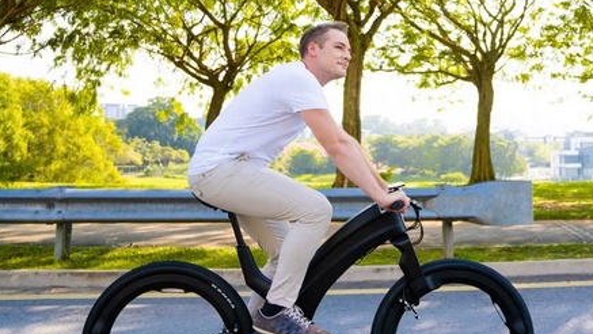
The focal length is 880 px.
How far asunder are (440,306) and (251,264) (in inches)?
120

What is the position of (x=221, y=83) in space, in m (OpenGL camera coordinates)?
(-2.19, 2.45, -25.69)

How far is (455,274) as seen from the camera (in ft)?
13.9

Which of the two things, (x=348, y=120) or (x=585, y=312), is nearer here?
(x=585, y=312)

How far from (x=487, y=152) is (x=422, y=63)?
139 inches

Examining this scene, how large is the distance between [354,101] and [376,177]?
15466 mm

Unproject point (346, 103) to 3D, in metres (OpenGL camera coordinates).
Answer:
(1.11, 1.41, -19.62)

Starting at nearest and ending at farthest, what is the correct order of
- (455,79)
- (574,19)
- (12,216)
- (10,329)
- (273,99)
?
(273,99) → (10,329) → (12,216) → (574,19) → (455,79)

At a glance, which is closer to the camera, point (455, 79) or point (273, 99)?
point (273, 99)

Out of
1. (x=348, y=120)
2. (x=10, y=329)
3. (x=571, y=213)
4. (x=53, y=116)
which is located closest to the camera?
(x=10, y=329)

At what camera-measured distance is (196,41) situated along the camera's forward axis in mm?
25134

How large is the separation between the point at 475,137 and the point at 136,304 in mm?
22553

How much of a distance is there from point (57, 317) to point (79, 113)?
18.2 meters

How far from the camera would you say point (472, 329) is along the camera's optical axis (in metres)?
6.03

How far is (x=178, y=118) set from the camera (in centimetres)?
2803

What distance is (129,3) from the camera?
21.3 meters

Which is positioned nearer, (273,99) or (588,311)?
(273,99)

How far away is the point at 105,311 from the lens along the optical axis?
4108 mm

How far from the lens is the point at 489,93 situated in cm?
2794

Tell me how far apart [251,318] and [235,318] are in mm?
88

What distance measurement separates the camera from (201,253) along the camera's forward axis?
33.2ft

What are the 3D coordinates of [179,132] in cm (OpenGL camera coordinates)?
(-375, 111, -2811)

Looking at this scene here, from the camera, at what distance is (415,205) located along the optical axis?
4.28 metres
